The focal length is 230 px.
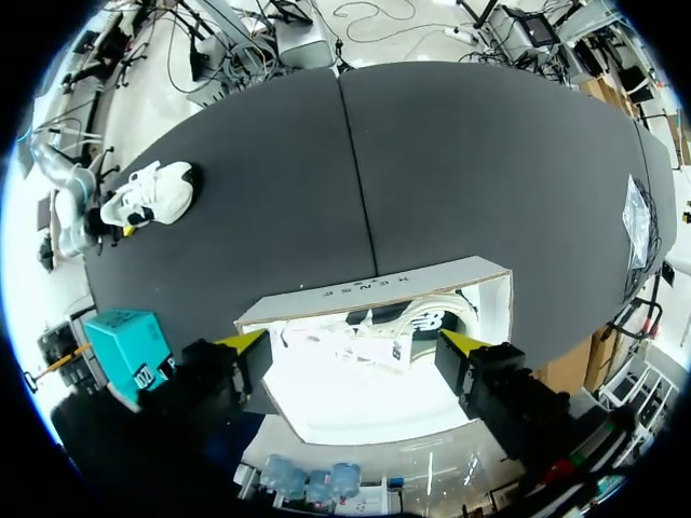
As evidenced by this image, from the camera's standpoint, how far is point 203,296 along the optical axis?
1.282 feet

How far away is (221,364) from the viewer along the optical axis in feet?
0.21

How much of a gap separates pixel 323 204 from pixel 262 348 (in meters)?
0.27

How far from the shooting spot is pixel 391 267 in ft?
1.15

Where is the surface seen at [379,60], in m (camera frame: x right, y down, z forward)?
(0.163, -1.083, 0.925)

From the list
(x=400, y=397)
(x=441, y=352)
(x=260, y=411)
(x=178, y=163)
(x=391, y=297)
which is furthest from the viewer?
(x=260, y=411)

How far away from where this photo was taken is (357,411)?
1.230 ft

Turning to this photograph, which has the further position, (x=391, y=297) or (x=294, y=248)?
(x=294, y=248)

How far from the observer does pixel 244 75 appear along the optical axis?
83.4 centimetres

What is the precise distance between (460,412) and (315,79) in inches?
26.25

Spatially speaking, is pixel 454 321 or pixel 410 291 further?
pixel 454 321

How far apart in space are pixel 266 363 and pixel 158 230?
493mm

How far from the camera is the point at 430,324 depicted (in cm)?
31.3

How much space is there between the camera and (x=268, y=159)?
33.5cm

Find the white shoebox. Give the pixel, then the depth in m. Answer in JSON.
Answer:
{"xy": [367, 291], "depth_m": 0.300}

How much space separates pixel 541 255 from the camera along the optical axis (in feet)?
1.06

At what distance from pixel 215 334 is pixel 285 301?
0.23m

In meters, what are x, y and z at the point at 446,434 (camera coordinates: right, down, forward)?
(0.192, 0.361, 0.317)
